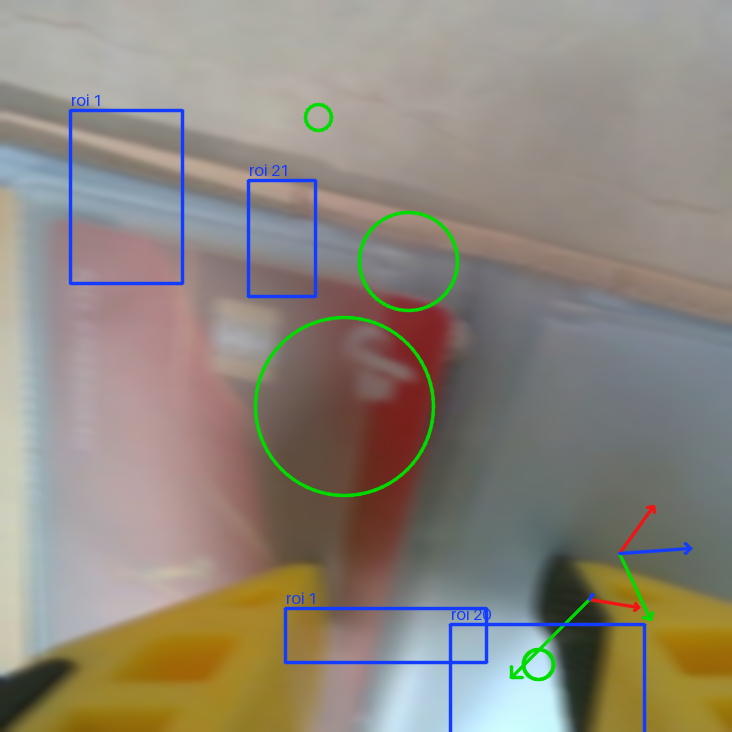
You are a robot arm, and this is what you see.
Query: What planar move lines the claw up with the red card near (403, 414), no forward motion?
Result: 0.6 cm left and 3.1 cm up in the gripper frame.
